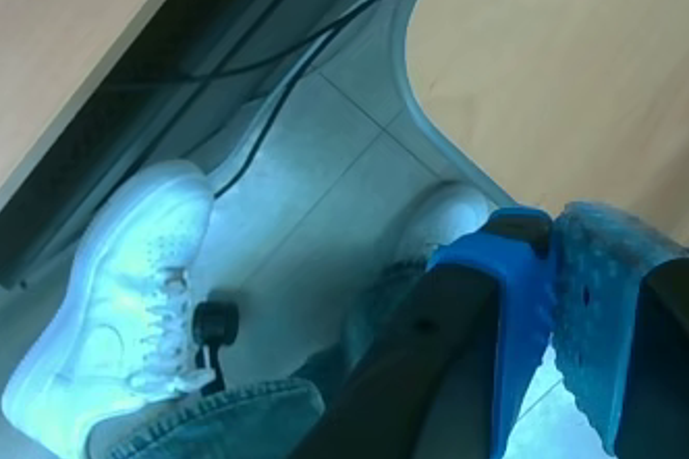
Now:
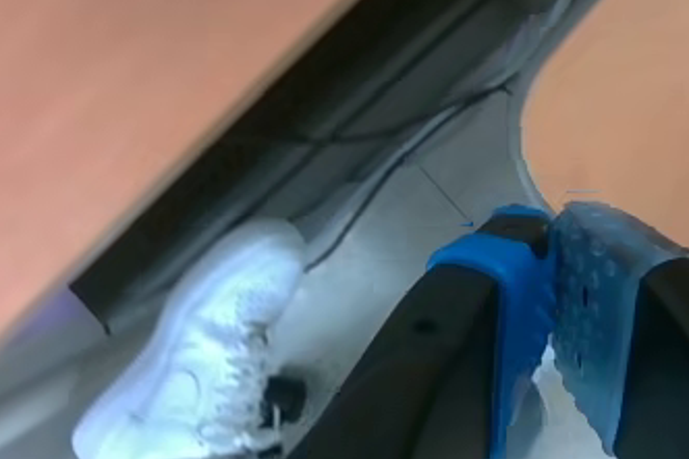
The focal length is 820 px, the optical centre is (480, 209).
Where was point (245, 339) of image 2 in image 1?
[162, 286]
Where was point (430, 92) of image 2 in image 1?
[318, 6]
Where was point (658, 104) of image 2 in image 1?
[542, 23]
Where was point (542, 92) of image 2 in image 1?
[423, 21]
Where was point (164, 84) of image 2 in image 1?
[21, 48]
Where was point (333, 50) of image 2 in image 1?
out of view
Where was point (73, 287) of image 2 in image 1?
out of view
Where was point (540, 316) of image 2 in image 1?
on the gripper
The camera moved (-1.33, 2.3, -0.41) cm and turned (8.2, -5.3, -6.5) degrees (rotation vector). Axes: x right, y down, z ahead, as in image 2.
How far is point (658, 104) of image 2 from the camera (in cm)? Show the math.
In image 1: (542, 23)
Lens distortion: small
Without the rotation = (542, 23) rotated by (-8.2, 5.3, 6.5) degrees = (631, 154)
Disparity in y = 154 - 104 = 50 px
Pixels from centre = 154 - 209 = -55 px
Depth = (focal length · move down - pixels from centre · move ahead) / disparity = (820 · 2.3 - (-55) · (-0.41)) / 50 = (1886 - 22.55) / 50 = 1863.45 / 50 = 37.3 cm
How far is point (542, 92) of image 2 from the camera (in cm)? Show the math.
In image 1: (423, 21)
Lens distortion: small
Without the rotation = (423, 21) rotated by (-8.2, 5.3, 6.5) degrees = (514, 141)
Disparity in y = 141 - 92 = 49 px
Pixels from centre = 141 - 209 = -68 px
Depth = (focal length · move down - pixels from centre · move ahead) / disparity = (820 · 2.3 - (-68) · (-0.41)) / 49 = (1886 - 27.88) / 49 = 1858.12 / 49 = 37.9 cm
